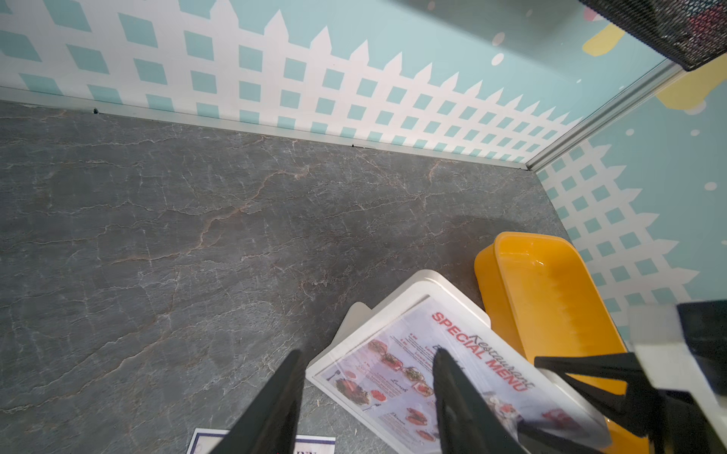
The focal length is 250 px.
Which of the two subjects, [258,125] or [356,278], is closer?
[356,278]

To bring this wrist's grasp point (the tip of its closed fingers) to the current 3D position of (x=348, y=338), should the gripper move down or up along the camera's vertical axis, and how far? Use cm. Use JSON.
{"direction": "down", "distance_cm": 4.4}

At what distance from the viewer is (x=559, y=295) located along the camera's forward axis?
524 mm

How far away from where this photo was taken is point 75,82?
329mm

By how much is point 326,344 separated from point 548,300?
46.0 centimetres

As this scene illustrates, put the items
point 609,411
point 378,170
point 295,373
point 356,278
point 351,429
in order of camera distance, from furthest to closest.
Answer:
1. point 378,170
2. point 356,278
3. point 351,429
4. point 609,411
5. point 295,373

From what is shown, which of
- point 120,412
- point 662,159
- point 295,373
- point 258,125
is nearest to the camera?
point 295,373

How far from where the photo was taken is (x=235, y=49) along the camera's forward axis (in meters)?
0.338

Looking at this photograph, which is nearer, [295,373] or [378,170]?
[295,373]

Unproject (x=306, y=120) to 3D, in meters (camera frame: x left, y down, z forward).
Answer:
(0.108, -0.171, 0.464)

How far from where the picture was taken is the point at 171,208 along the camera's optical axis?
312 mm

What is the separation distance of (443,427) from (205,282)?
29.8 cm

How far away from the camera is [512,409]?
18.2cm

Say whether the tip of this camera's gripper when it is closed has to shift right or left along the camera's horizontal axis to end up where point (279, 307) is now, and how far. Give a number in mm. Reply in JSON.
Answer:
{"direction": "left", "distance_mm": 108}

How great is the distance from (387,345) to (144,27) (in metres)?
0.420

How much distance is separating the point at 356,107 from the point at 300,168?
0.508ft

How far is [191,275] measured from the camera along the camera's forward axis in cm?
29.1

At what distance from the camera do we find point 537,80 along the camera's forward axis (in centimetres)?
50.5

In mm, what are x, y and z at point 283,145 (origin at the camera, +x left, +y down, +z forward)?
(137, -115, 419)

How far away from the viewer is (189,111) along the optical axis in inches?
15.64

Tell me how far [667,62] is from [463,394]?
2.767ft

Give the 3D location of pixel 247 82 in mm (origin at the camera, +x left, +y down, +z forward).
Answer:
(177, -194, 380)

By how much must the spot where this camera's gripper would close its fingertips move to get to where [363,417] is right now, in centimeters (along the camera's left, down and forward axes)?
(0.3, 14.0, 16.6)

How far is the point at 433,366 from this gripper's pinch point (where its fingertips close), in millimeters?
26

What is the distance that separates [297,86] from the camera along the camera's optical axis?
0.404 m

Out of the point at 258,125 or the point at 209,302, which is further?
the point at 258,125

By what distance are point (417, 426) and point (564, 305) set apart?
46.1cm
